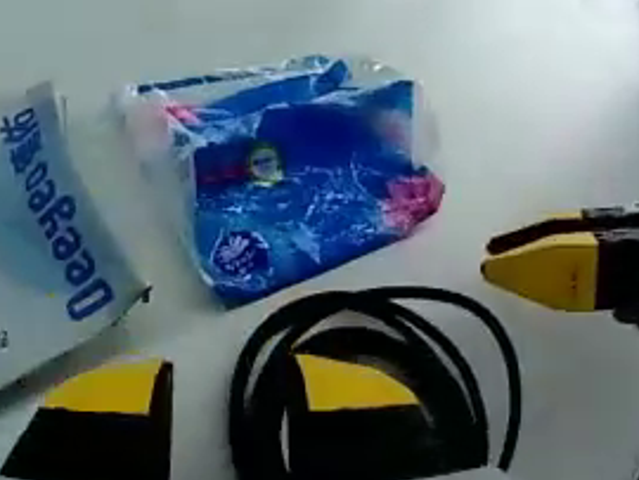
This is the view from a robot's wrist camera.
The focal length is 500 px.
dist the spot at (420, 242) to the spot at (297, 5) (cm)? 17.7 centimetres
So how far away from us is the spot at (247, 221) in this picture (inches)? 7.6 inches
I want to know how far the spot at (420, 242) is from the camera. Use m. 0.235 metres
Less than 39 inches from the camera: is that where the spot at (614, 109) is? Yes
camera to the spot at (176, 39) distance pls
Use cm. 23.9 centimetres
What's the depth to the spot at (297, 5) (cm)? 30.0 centimetres
